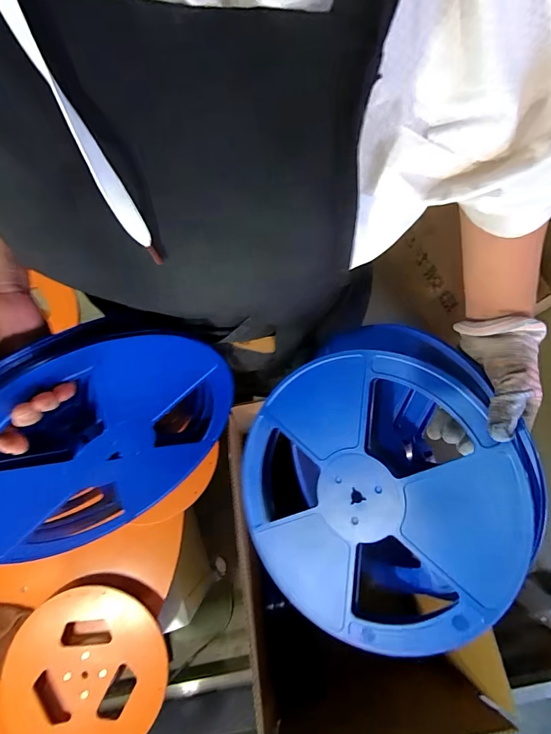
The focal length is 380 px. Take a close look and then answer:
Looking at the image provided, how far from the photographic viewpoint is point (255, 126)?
0.569 ft

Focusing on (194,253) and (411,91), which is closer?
(411,91)

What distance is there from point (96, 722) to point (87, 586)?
20.9 cm

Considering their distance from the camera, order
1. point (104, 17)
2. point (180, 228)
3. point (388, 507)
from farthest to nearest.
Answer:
point (388, 507), point (180, 228), point (104, 17)

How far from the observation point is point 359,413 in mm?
428

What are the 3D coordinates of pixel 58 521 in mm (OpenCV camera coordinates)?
(-254, 181, 443)

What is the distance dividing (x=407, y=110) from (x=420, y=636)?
447 mm

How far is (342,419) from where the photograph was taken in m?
0.441

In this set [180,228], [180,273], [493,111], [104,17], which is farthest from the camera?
[180,273]

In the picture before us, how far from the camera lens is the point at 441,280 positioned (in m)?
1.162

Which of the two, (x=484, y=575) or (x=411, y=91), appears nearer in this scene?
(x=411, y=91)

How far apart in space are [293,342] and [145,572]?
55.5cm

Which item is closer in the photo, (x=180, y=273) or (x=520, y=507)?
(x=180, y=273)

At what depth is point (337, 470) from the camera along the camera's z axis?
437 millimetres

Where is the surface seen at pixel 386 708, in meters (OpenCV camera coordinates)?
(0.198, 0.608, 0.651)

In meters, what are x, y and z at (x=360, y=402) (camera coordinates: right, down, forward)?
(0.095, 0.041, 0.429)

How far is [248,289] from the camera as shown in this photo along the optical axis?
0.263 metres

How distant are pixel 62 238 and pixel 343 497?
14.27 inches

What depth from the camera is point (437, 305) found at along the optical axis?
48.75 inches

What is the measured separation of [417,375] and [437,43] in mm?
288

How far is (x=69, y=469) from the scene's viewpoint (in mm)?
399

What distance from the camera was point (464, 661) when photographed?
62.8 centimetres

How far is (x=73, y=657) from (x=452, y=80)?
89.4 centimetres
